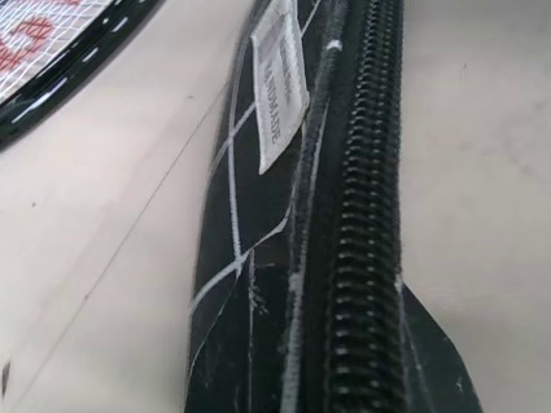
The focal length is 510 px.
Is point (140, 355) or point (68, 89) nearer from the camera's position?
point (140, 355)

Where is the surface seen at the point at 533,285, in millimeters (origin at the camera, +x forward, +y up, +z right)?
(133, -20, 66)

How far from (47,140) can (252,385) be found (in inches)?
10.84

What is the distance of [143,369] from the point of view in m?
0.170

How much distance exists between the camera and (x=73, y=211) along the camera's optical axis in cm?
24.3

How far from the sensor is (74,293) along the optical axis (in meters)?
0.208

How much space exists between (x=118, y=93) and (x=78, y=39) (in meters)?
0.048

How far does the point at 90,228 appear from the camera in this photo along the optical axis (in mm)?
230

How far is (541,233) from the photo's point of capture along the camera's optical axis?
14.1 cm

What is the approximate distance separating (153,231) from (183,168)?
0.033 metres

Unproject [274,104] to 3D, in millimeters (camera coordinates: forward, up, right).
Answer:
(134, 26, 0)

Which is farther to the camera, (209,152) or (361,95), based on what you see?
(209,152)

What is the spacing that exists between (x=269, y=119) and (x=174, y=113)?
0.134m

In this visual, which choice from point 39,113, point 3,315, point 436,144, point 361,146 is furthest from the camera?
point 39,113

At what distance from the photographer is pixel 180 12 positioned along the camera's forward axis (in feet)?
1.050

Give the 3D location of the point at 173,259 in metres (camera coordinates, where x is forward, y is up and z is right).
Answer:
(0.196, -0.020, -0.039)

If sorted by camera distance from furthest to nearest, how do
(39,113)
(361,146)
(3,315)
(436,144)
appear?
(39,113), (3,315), (436,144), (361,146)

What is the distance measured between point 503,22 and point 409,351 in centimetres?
17.0

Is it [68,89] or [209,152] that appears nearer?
[209,152]

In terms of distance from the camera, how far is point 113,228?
0.730 feet

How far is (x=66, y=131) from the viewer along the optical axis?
0.294m

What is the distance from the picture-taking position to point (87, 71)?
0.312 m

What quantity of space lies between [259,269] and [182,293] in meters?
0.112
